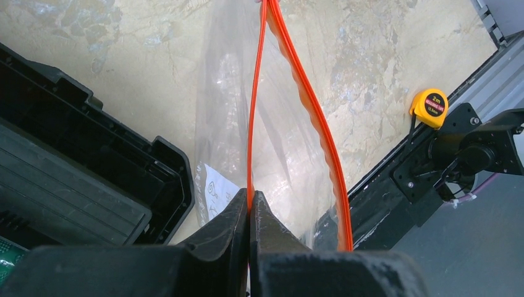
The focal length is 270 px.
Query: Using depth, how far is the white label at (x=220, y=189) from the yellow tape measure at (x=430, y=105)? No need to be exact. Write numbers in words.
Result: three hundred sixty-five millimetres
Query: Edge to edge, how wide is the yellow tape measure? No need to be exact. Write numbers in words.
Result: sixty-one millimetres
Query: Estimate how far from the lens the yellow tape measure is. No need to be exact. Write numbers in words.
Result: four hundred thirty-eight millimetres
